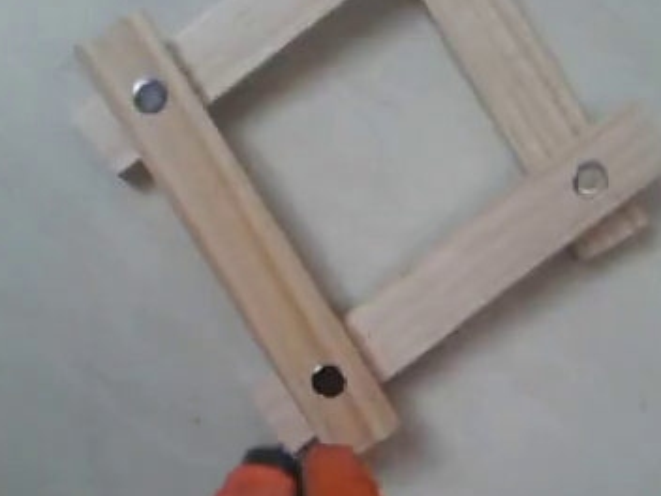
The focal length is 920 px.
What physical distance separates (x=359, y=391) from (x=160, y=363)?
48mm

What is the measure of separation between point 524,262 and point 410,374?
3.9 centimetres

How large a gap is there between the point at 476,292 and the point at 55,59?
11.4 cm

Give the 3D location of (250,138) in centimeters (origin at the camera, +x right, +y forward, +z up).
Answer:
(-1.9, 22.5, 2.7)

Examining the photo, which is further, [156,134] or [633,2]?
[633,2]

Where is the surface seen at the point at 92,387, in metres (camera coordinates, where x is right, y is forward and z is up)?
(-0.057, 0.219, -0.033)

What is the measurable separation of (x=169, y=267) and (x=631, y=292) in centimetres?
11.4

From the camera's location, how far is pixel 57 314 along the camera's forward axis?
0.717 ft

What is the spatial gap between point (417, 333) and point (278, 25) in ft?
0.260

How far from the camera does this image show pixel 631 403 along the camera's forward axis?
231mm

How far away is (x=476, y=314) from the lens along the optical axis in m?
0.229

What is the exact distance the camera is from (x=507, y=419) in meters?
0.228

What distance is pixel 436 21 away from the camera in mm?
225

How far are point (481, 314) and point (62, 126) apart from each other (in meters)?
0.111

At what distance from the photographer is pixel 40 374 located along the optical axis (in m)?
0.218

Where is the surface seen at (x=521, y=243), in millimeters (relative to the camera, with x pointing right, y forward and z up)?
(45, 220, 1)

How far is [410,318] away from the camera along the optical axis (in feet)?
0.718

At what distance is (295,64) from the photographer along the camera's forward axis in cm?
22.7

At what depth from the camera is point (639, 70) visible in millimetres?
236
